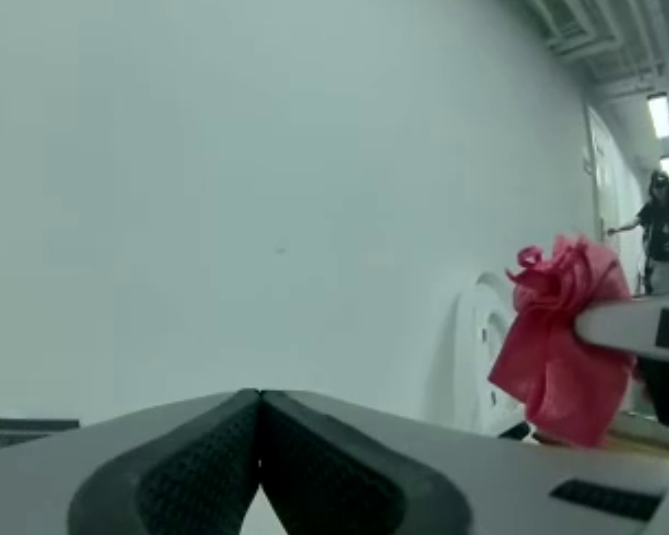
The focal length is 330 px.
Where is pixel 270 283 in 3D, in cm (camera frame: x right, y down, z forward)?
(-13.7, 3.7, 71.7)

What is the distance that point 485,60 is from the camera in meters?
1.330

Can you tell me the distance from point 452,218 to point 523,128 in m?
0.853

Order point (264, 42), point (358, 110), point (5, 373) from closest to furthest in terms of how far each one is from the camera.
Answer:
1. point (5, 373)
2. point (264, 42)
3. point (358, 110)

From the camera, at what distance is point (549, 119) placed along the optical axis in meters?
1.793

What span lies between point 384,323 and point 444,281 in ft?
0.951

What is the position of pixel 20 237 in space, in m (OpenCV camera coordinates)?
(-0.531, -0.038, 0.409)

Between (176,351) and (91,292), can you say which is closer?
(91,292)

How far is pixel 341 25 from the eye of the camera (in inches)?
32.21

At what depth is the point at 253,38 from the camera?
2.155 feet

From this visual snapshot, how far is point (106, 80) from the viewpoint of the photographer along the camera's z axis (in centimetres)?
47.0

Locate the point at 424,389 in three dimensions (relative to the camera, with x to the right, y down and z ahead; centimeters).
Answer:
(29.5, 39.0, 107.0)

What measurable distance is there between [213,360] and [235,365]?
0.051 meters

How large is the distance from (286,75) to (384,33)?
0.454 metres

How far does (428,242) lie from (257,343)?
62.0cm

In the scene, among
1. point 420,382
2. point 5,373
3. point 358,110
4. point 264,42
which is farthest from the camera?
point 420,382

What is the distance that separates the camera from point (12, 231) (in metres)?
0.398

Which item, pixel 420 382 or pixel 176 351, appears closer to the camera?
pixel 176 351

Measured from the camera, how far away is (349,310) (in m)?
0.860

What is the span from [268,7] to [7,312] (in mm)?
903

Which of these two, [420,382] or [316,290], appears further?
[420,382]

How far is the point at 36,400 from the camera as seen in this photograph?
0.435 meters

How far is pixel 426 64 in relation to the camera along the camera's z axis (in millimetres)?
1052
